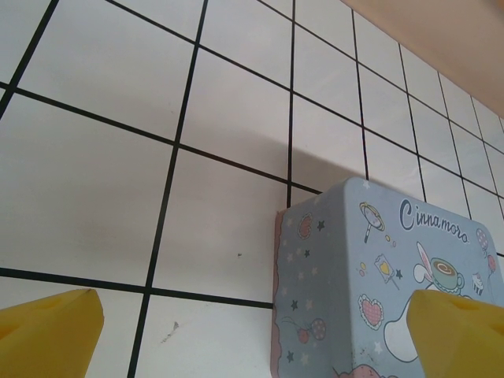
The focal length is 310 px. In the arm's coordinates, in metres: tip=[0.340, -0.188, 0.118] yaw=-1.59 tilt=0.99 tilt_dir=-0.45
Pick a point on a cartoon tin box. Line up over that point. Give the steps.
Cartoon tin box: pixel (363, 244)
Where the gripper would land: (153, 313)
Offset right in the image ≈ 0.093 m
Offset up in the image ≈ 0.037 m
Image right, in the arm's axes = (cos(yaw), sin(yaw)) = (cos(-1.59), sin(-1.59)) = (-0.019, -1.000)
Image up, in the arm's axes = (-sin(yaw), cos(yaw)) = (1.000, -0.019)
Move = offset right × image right + offset up × image up = 0.093 × (-0.019, -1.000) + 0.037 × (1.000, -0.019) = (0.035, -0.094) m
Goal = tip + move = (0.340, -0.188) + (0.035, -0.094) = (0.375, -0.282) m
Distance to move = √(0.035² + (-0.094)²) = 0.100 m
Already lined up (within 0.02 m)? 0.100 ≥ 0.02, so no
